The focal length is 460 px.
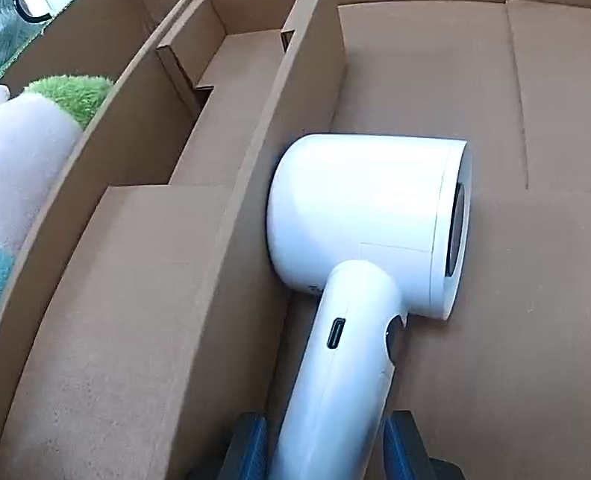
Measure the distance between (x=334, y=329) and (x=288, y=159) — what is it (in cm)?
5.3

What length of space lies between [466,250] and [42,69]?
0.242 meters

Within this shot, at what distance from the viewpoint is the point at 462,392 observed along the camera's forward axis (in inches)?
5.51

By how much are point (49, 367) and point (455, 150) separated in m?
0.138

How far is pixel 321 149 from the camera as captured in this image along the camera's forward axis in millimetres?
137

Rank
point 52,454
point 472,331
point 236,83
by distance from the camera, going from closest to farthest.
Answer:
1. point 52,454
2. point 472,331
3. point 236,83

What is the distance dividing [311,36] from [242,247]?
3.92 inches

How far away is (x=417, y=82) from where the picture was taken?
23.2 centimetres

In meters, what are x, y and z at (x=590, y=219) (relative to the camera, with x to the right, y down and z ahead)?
(0.122, -0.012, 0.163)

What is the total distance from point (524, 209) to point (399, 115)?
8.0 centimetres

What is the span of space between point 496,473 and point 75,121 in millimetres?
200

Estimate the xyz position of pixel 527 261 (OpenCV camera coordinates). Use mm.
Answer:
(89, 6, 161)

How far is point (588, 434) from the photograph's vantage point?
12.0 centimetres

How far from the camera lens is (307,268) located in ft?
0.433

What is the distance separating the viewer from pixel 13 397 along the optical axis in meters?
0.120

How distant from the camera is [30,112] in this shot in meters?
0.157

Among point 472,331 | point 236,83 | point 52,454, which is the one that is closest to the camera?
point 52,454

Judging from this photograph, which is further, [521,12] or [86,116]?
[521,12]

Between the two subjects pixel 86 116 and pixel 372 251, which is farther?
pixel 86 116

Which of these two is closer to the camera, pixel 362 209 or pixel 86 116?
pixel 362 209

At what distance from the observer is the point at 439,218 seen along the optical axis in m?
0.117

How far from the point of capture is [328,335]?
0.380 ft

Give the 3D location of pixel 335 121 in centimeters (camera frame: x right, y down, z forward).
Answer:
(1.9, -6.0, 22.7)
